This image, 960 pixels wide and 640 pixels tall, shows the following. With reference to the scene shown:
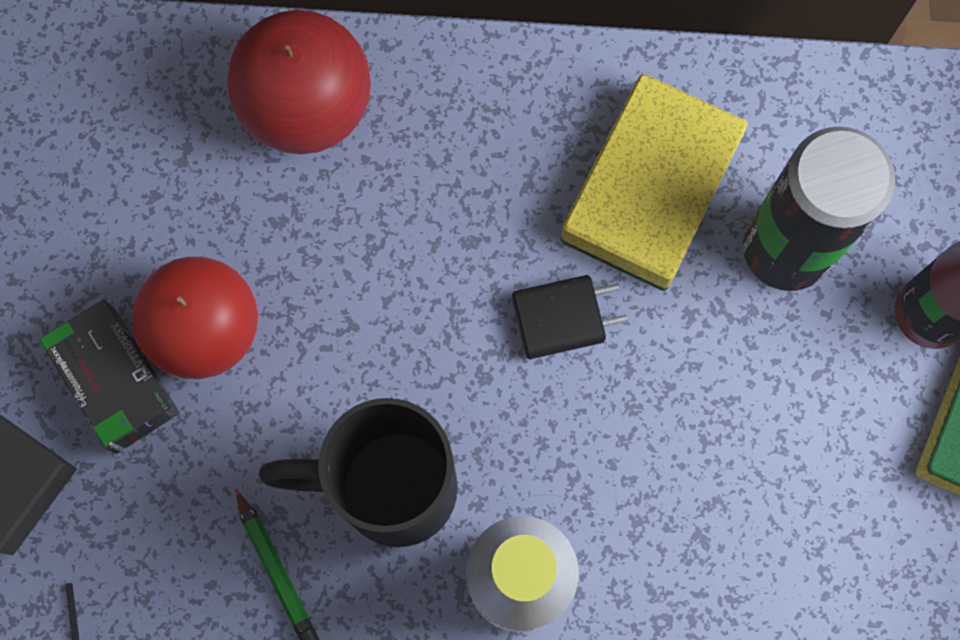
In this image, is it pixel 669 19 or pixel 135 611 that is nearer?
pixel 135 611

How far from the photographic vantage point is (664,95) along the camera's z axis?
802mm

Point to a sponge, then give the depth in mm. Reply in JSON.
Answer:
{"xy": [653, 182], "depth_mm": 790}

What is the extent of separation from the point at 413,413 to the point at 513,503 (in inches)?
4.46

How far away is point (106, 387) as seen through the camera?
0.768m

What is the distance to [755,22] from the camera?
136.8cm

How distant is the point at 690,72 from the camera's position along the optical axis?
83.7cm

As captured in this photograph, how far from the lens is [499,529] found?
0.670 meters

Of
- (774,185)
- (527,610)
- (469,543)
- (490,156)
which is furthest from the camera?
(490,156)

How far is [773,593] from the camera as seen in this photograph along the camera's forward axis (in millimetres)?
765

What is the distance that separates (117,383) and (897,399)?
0.443 metres

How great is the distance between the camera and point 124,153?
827mm

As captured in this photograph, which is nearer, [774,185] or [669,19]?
[774,185]

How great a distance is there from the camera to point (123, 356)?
77.2 centimetres

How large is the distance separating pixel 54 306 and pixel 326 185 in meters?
0.174

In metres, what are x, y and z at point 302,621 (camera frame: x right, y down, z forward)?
(-0.097, 0.165, 0.754)

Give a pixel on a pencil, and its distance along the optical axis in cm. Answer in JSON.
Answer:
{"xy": [275, 570], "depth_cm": 76.0}

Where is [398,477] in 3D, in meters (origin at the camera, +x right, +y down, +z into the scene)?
(-0.046, 0.089, 0.777)

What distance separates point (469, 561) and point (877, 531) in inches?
9.83
